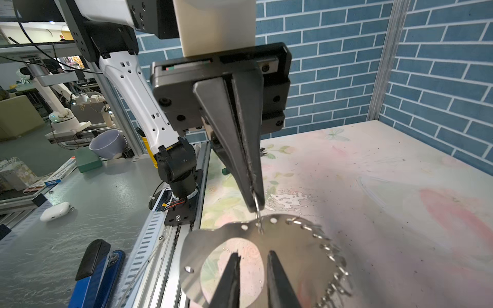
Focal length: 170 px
Input: tcp to the blue stapler at 98,272 along the approach axis, how far
Output: Around 120 millimeters
Input: Should the jaws be shifted right to match up with the blue stapler at 98,272? Reply YES or NO.
Output: NO
Input: Do the fingers need to come up or go down in the wrist cam's view to aim at the blue stapler at 98,272?
Output: Down
